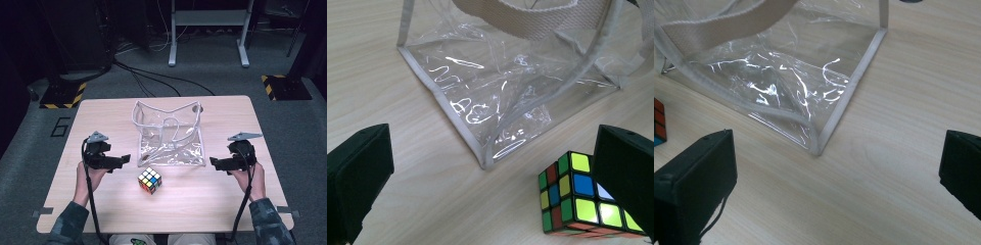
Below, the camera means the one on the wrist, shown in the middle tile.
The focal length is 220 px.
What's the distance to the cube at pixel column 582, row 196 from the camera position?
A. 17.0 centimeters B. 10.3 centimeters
A
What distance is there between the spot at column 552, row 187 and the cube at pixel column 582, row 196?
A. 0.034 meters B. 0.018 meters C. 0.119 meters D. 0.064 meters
A
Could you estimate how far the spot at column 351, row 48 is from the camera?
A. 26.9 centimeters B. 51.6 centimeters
A
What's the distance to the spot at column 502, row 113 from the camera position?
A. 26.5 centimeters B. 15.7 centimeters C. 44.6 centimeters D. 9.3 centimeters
A
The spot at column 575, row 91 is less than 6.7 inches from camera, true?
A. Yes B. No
B
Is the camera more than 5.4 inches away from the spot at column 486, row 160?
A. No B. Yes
B
